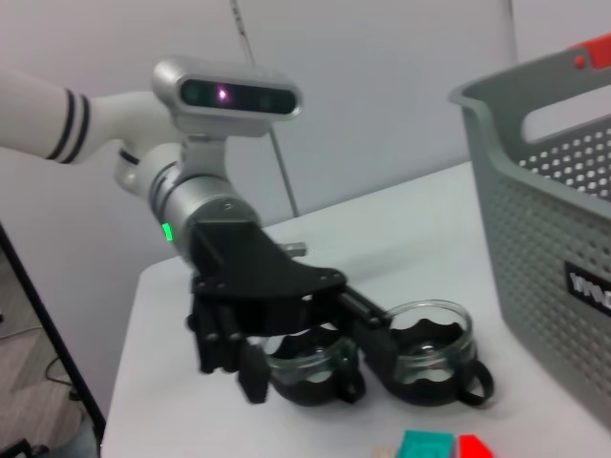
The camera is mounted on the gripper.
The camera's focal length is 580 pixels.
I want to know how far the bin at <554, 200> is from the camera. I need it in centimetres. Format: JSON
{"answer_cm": 30.6}
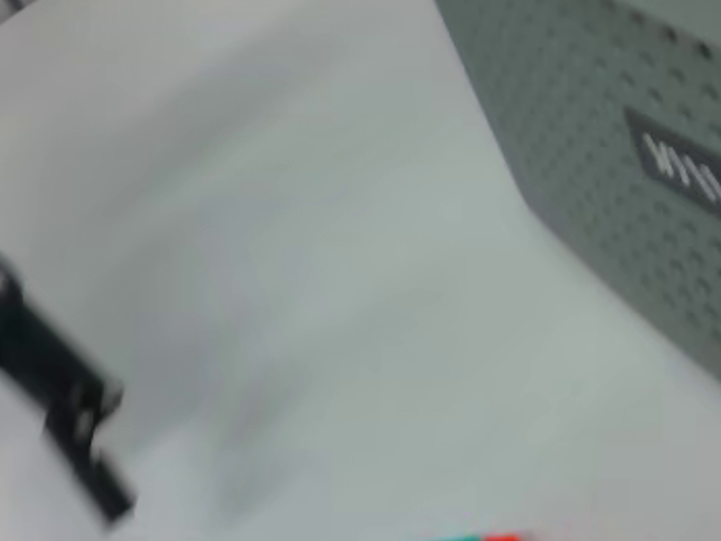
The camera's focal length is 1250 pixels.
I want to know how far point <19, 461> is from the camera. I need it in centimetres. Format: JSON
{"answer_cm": 46.3}
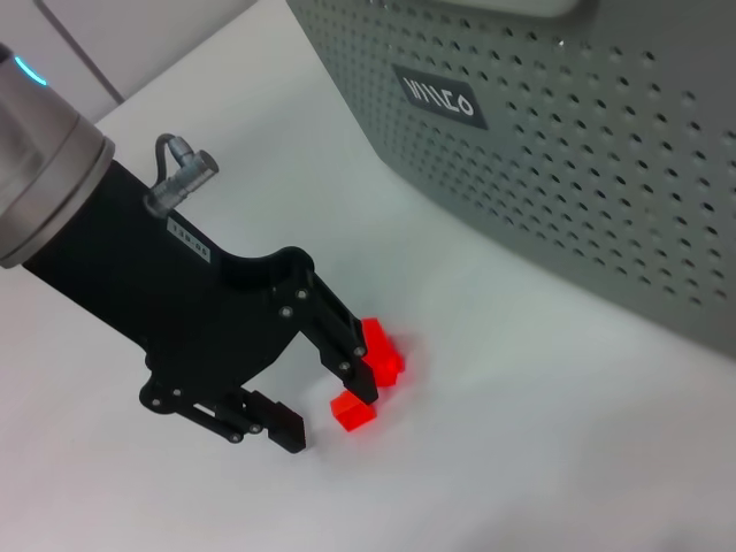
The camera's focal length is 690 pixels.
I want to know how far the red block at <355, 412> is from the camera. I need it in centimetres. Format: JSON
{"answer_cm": 31.3}
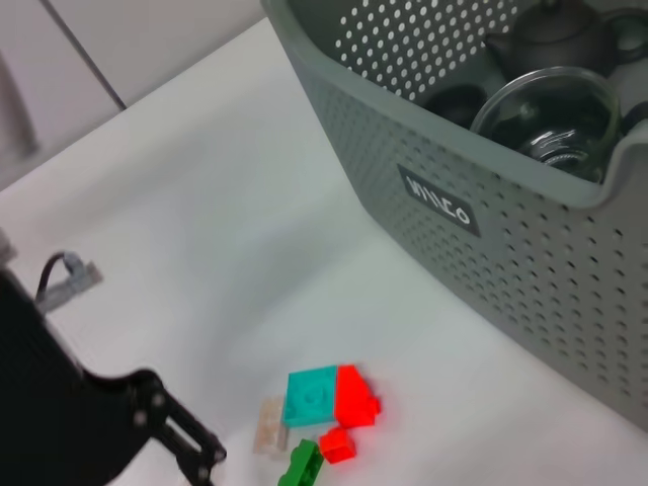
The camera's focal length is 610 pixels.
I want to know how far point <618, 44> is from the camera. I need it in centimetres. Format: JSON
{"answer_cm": 43.8}
